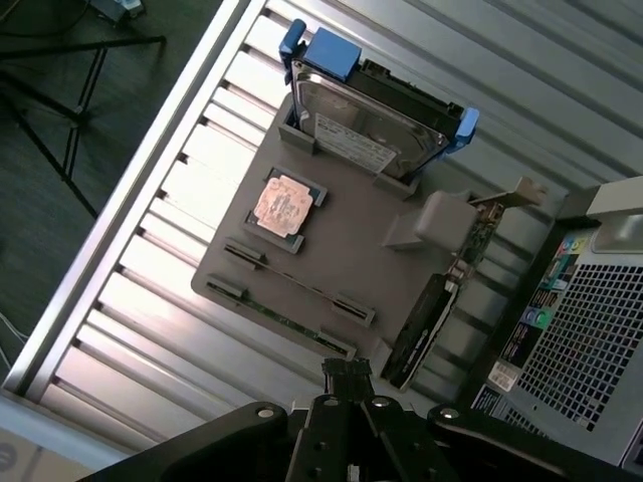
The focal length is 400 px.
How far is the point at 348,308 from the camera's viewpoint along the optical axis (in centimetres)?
34.1

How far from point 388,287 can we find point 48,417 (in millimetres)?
321

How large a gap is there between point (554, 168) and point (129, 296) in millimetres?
419

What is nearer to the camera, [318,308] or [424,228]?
[424,228]

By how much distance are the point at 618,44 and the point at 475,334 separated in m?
0.31

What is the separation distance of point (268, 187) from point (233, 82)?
11.1 cm

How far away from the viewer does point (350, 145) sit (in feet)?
0.98

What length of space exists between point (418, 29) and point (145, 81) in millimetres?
1031

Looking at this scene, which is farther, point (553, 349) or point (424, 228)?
point (553, 349)

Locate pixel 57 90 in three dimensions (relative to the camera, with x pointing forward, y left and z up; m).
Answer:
(1.154, 0.773, 0.458)

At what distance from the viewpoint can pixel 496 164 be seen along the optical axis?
0.37m

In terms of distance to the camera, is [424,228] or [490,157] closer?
[424,228]

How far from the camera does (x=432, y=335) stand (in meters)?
0.29

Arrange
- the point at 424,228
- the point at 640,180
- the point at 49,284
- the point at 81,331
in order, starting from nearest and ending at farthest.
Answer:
the point at 424,228 → the point at 640,180 → the point at 81,331 → the point at 49,284

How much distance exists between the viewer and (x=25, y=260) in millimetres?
1173

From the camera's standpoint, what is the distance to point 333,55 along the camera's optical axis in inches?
8.34

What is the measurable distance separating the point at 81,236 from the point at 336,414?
1286 millimetres

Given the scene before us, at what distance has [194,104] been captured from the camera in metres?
0.37

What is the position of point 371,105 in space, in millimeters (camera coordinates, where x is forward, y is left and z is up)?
(220, -28, 78)

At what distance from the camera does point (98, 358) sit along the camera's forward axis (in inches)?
14.51

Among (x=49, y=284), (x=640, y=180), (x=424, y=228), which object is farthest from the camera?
(x=49, y=284)

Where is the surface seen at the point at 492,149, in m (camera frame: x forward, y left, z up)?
(0.374, -0.164, 0.092)

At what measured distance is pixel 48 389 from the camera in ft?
1.20
